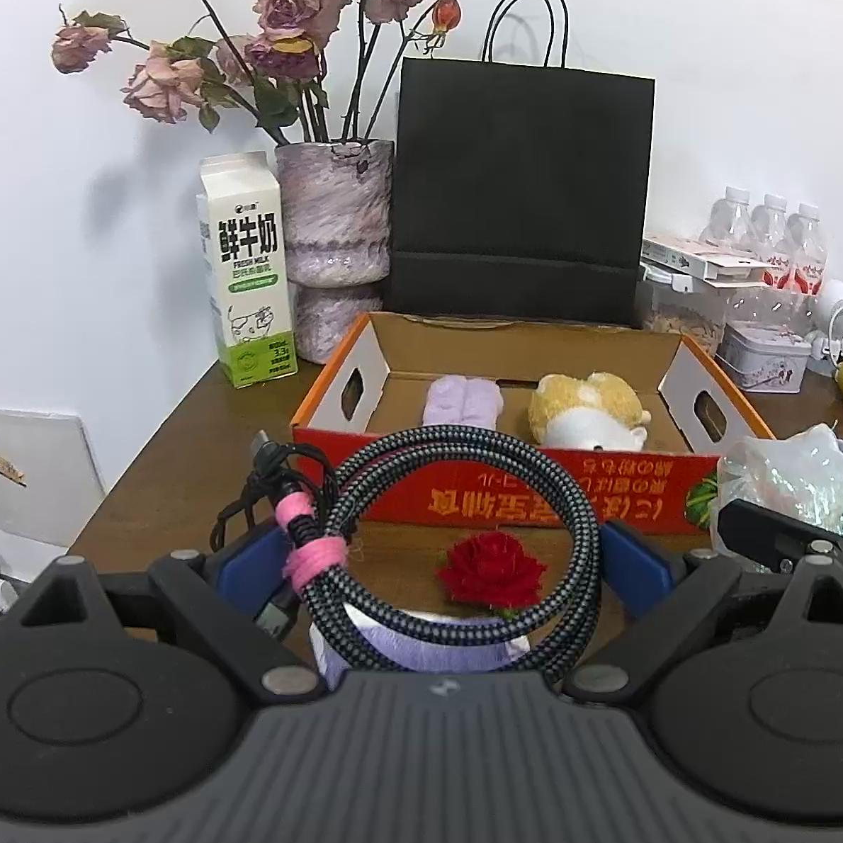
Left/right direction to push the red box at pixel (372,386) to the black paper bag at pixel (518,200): right.
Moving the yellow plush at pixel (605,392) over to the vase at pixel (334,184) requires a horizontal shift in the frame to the left.
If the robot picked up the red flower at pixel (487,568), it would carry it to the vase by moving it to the left in the frame.
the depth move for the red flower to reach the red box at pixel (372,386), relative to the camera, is farther
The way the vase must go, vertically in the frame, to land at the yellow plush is down.
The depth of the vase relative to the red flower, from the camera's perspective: farther.
